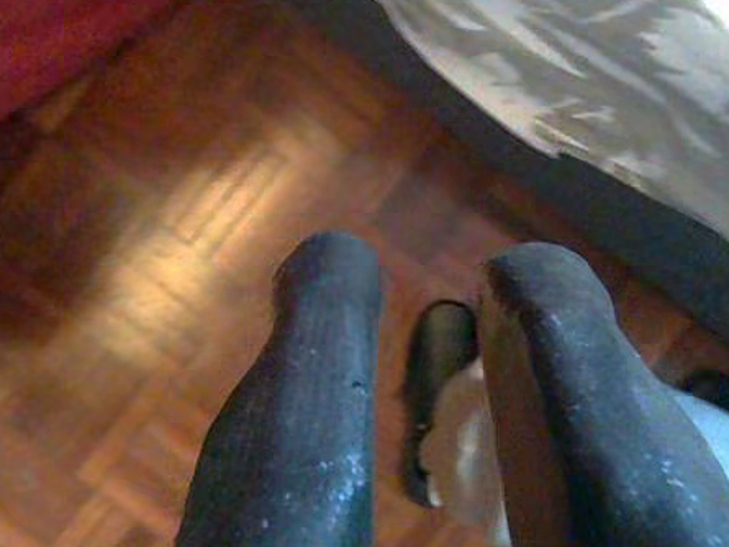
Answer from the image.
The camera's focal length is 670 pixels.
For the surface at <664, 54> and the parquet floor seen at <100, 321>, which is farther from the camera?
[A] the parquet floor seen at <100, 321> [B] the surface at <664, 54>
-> A
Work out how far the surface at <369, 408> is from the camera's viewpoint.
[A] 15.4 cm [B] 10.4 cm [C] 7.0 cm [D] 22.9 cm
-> C
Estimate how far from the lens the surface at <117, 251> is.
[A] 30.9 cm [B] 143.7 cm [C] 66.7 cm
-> C
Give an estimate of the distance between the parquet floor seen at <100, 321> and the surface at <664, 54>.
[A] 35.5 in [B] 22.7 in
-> B
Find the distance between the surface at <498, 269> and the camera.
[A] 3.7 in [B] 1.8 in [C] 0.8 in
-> A
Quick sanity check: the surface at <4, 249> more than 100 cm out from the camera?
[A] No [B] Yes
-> A
